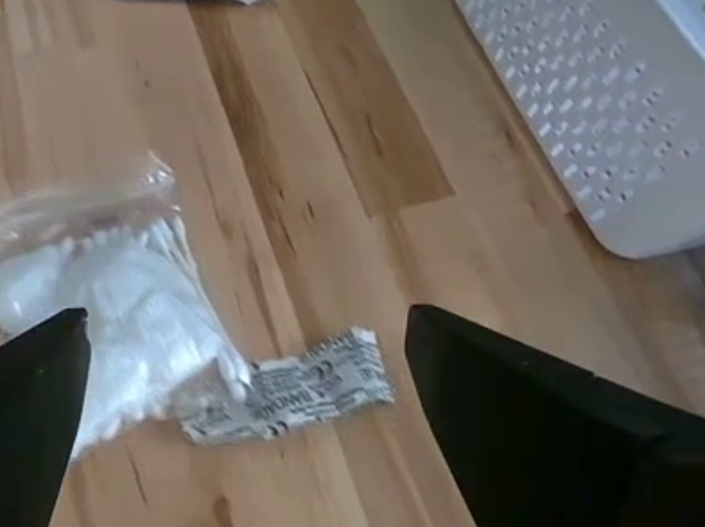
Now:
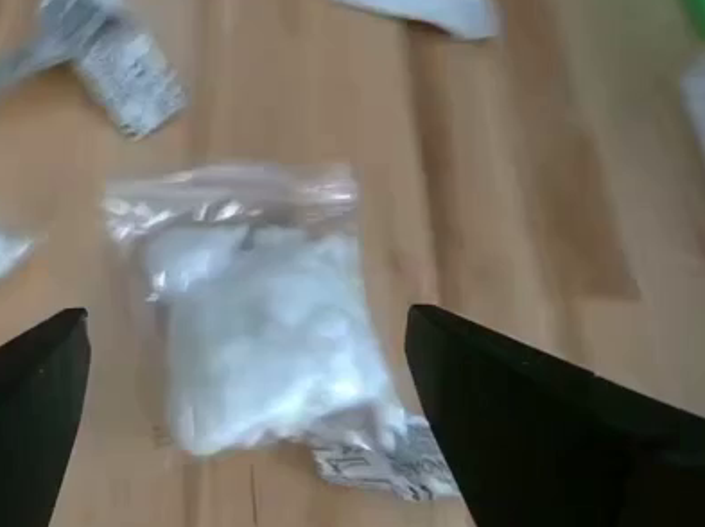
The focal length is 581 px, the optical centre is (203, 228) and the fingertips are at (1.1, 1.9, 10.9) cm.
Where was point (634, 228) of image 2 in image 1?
[436, 130]
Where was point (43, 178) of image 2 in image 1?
out of view
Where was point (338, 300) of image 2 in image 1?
[162, 281]
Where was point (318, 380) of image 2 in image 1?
[154, 360]
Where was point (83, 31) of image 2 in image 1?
out of view
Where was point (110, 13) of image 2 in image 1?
out of view
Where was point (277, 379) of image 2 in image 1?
[118, 370]
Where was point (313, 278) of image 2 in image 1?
[135, 268]
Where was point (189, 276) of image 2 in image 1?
[21, 302]
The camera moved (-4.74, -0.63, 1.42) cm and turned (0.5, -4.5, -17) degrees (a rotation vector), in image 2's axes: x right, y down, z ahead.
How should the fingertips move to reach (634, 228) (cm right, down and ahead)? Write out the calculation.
Match in image 1: (436, 130)
Lens distortion: small
Corrected for the turn = (436, 130) rotated by (-0.5, 4.5, 17) degrees = (509, 213)
Shift in x = 509 - 634 = -125 px
Pixels from centre = 509 - 203 = 306 px
Depth = (focal length * move right - pixels from centre * move ahead) / shift = (581 * (-4.74) - 306 * 1.42) / (-125) = (-2753.94 - 434.52) / (-125) = -3188.46 / (-125) = 25.5 cm
Right of the camera: about 19.2 cm
Down from the camera: about 0.0 cm
From the fingertips = (right, down, depth) - fingertips = (19.2, 0.0, 25.5) - (1.1, 1.9, 10.9) = (18.1, -1.9, 14.6) cm
Between the fingers? no
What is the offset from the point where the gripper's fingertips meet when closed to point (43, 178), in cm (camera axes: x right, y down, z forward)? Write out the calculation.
Match in image 1: out of view, so can't triangulate
Depth by eye: about 21.7 cm
Right of the camera = (x - centre x) * depth / focal length = (43 - 203) * 21.7 / 581 = -6.0 cm
Down from the camera = (y - centre y) * depth / focal length = (178 - 228) * 21.7 / 581 = -1.9 cm
From the fingertips = (right, down, depth) - fingertips = (-6.0, -1.9, 21.7) - (1.1, 1.9, 10.9) = (-7.1, -3.8, 10.8) cm
Between the fingers? no
